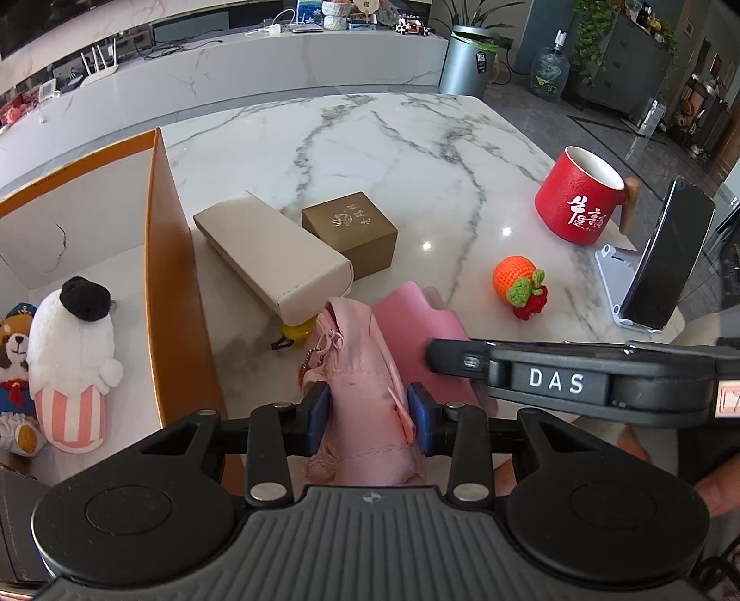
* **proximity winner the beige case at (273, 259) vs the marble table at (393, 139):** beige case
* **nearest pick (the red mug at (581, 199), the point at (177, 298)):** point at (177, 298)
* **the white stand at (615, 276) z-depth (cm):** 32.2
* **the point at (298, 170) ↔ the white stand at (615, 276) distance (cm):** 38.5
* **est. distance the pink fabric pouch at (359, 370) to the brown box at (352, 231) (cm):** 14.1
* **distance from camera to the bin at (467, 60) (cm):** 133.2
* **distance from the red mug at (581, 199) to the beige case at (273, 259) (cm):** 30.9
